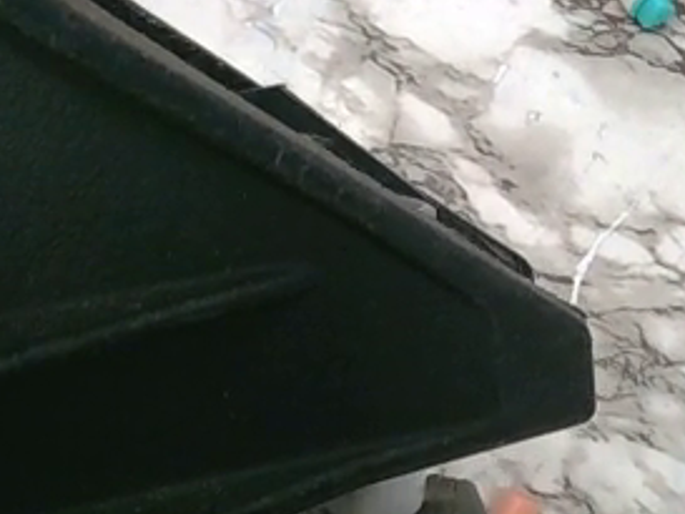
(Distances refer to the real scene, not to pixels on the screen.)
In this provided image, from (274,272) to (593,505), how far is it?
193 millimetres

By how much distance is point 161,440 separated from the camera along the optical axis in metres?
0.099

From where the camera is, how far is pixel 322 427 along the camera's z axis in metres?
0.102

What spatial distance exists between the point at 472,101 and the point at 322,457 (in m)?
0.212

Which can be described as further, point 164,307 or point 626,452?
point 626,452

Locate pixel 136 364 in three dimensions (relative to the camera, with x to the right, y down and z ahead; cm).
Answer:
(-2.0, 1.0, 9.6)

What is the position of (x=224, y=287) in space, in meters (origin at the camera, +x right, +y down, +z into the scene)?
(-0.011, 0.003, 0.096)

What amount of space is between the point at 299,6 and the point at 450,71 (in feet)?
0.177

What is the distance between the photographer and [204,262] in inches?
3.76

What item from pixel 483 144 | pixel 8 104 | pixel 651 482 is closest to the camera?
pixel 8 104

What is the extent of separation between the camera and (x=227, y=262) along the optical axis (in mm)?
96

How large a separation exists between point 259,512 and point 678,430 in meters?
0.193

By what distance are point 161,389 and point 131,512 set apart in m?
0.013

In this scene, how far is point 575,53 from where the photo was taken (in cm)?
29.4

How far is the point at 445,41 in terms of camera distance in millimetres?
306

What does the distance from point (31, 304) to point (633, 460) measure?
20.7 centimetres

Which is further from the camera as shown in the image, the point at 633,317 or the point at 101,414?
the point at 633,317

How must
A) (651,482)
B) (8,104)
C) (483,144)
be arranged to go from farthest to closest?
(483,144) → (651,482) → (8,104)

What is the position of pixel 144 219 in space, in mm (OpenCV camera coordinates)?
(-18, -3, 93)

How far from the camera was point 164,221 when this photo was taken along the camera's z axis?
9.4 centimetres

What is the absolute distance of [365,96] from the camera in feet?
1.012

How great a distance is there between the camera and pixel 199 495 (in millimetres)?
99

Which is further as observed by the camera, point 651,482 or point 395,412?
point 651,482
